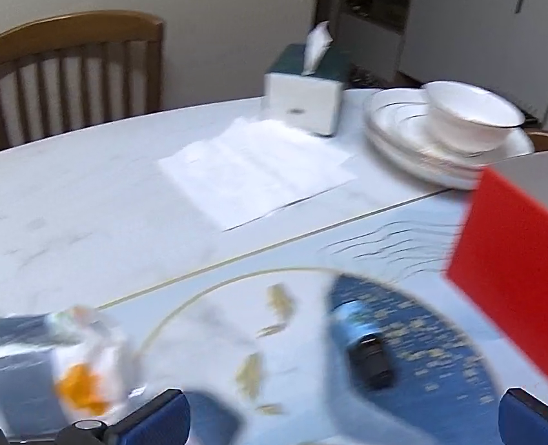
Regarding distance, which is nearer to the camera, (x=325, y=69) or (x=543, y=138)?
(x=325, y=69)

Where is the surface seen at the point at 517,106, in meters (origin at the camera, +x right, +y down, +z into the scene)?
(1.127, -0.580, 2.042)

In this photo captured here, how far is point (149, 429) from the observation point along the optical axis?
0.359ft

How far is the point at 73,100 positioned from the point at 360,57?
88.60 inches

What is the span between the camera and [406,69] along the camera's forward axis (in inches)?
103.62

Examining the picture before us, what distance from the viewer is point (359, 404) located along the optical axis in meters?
0.28

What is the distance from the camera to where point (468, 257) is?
13.93 inches

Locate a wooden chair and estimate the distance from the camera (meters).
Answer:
(73,75), 1.079 meters

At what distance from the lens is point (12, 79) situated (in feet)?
3.27

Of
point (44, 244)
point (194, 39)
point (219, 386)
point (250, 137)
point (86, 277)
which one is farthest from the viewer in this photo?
point (194, 39)

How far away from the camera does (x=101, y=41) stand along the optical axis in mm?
1024

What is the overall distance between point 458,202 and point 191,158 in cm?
28.5

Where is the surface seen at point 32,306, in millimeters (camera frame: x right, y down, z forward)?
(-185, 58, 330)

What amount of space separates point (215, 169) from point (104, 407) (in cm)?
29.2

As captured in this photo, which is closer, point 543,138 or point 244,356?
point 244,356

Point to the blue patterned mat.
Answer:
(415, 396)

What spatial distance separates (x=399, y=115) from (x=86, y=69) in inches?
33.30

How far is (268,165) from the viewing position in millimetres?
504

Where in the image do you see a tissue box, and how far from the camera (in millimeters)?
[304,90], 545 millimeters

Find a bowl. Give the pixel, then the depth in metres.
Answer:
[454,131], 0.473 metres

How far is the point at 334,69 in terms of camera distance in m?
0.56

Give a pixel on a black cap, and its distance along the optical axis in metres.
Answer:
(366, 346), 0.295 metres
